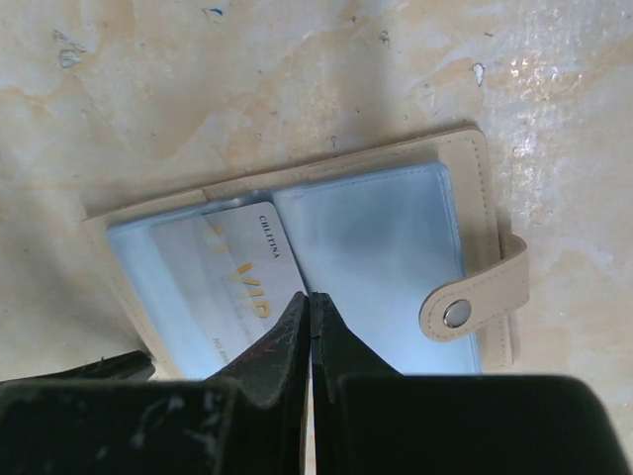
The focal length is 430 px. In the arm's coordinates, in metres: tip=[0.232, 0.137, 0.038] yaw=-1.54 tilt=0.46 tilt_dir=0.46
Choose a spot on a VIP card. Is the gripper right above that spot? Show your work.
VIP card: at (222, 272)
Going straight down, the gripper lands at: (325, 267)
Error right in the picture ~ -0.044 m
Error up in the picture ~ -0.007 m
Picture right, in the arm's axes = (cos(yaw), sin(yaw)) = (cos(-1.54), sin(-1.54)) = (0.031, -1.000)
Picture up, in the arm's axes = (-sin(yaw), cos(yaw)) = (1.000, 0.031)
Move = error right * picture right + error up * picture up = -0.044 * (0.031, -1.000) + (-0.007) * (1.000, 0.031) = (-0.008, 0.044) m
Goal = tip + move = (0.232, 0.137) + (-0.008, 0.044) = (0.224, 0.181) m
Length of the move = sqrt((-0.008)**2 + 0.044**2) = 0.045 m
Lined up (within 0.02 m)? 0.045 >= 0.02, so no
